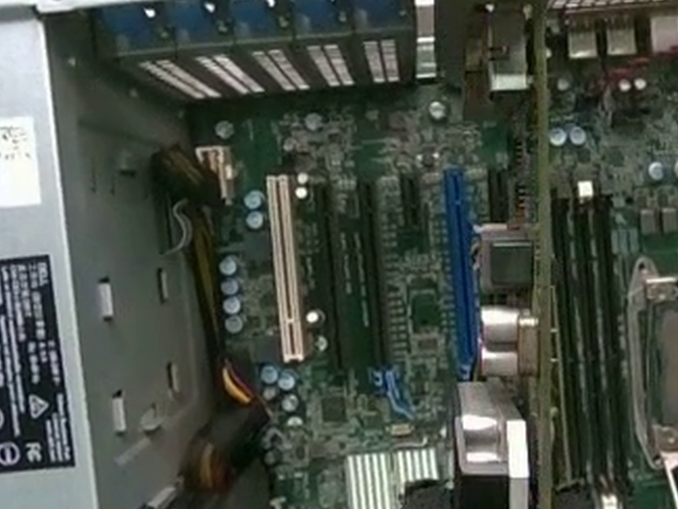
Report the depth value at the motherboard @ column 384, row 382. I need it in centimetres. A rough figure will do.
Approx. 39 centimeters.

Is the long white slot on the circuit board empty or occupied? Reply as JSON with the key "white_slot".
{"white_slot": "empty"}

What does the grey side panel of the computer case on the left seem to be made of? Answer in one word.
Metal

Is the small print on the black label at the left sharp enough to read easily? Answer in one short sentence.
No, the image is too soft for the small print to be read easily.

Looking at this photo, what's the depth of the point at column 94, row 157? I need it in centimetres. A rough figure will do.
Approx. 28 centimeters.

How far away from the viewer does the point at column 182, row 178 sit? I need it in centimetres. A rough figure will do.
Approx. 33 centimeters.

